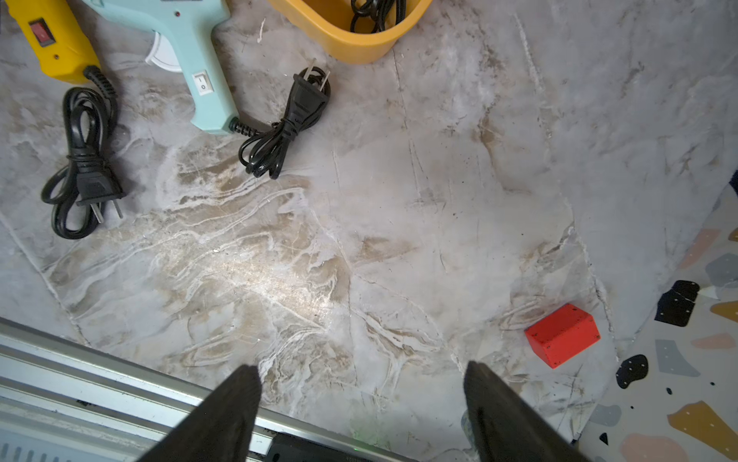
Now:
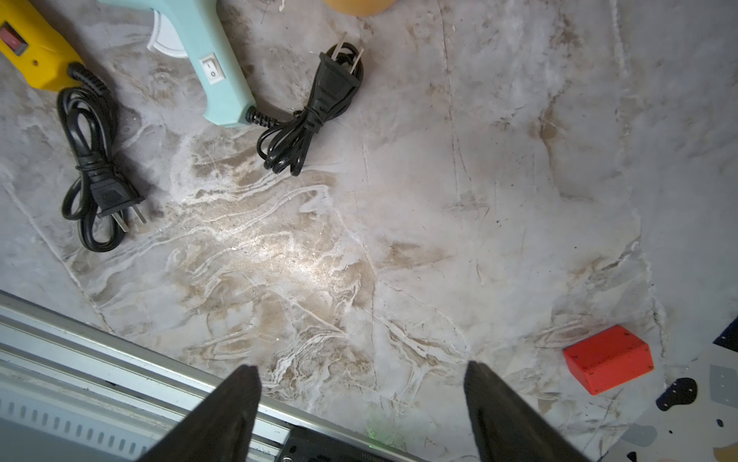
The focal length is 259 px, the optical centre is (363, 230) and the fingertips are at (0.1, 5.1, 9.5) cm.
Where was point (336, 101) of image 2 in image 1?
[309, 114]
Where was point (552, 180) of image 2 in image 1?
[495, 176]
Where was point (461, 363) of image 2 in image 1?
[435, 351]
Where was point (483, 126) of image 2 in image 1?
[434, 133]
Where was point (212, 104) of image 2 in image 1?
[200, 112]
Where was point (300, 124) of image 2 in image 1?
[278, 133]
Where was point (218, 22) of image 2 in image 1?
[211, 45]
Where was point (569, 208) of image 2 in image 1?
[512, 200]
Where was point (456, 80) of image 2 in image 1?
[407, 96]
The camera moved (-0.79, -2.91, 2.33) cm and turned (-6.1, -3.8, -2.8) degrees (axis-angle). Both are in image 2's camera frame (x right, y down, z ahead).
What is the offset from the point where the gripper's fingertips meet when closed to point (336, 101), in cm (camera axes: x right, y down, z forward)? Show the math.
In image 1: (309, 114)
Lens distortion: small
With the camera's turn undone = (309, 114) rotated by (6.1, 3.8, 2.8) degrees = (331, 78)
Disparity in y = 78 - 101 = -23 px
Pixels from centre = 78 - 230 = -152 px
Depth = (focal length · move down - pixels from centre · move ahead) / disparity = (259 · (-2.91) - (-152) · 2.33) / (-23) = (-753.69 - (-354.16)) / (-23) = -399.53 / (-23) = 17.4 cm
Right of the camera ≈ -1.8 cm
Down from the camera ≈ -8.0 cm
Offset = (right, down, depth) - fingertips = (-1.8, -8.0, 17.4) - (0.1, 5.1, 9.5) = (-1.9, -13.1, 7.9) cm
Between the fingers? no
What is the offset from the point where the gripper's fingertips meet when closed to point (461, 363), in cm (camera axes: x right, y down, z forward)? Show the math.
In image 1: (435, 351)
Lens distortion: small
With the camera's turn undone = (435, 351) rotated by (6.1, 3.8, 2.8) degrees = (445, 325)
Disparity in y = 325 - 363 = -38 px
Pixels from centre = 325 - 230 = 95 px
Depth = (focal length · move down - pixels from centre · move ahead) / disparity = (259 · (-2.91) - 95 · 2.33) / (-38) = (-753.69 - 221.35) / (-38) = -975.04 / (-38) = 25.7 cm
Right of the camera ≈ 9.7 cm
Down from the camera ≈ 12.4 cm
Offset = (right, down, depth) - fingertips = (9.7, 12.4, 25.7) - (0.1, 5.1, 9.5) = (9.6, 7.3, 16.2) cm
Between the fingers? no
